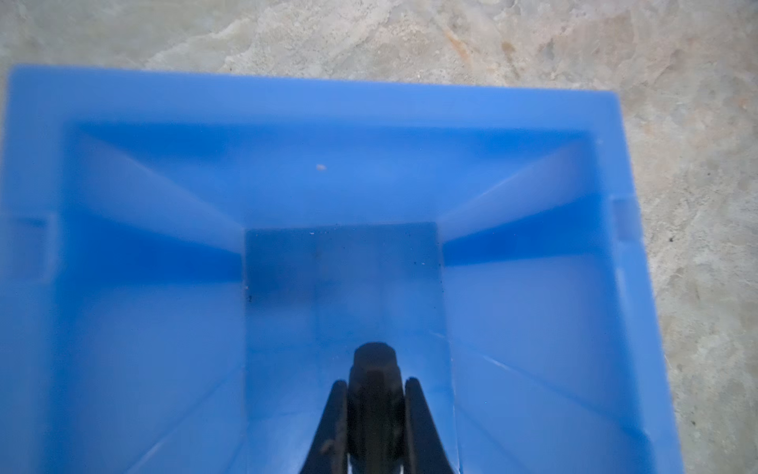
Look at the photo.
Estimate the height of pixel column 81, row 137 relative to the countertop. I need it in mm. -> 110
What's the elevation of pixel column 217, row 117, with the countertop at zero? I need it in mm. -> 111
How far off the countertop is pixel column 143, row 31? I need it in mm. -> 0
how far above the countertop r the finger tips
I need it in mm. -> 77
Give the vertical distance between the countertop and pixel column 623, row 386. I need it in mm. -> 112
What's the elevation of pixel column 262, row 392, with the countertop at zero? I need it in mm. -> 0
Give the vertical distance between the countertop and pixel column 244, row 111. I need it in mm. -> 111
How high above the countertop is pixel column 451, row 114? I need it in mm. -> 112
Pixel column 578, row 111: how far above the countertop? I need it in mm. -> 113
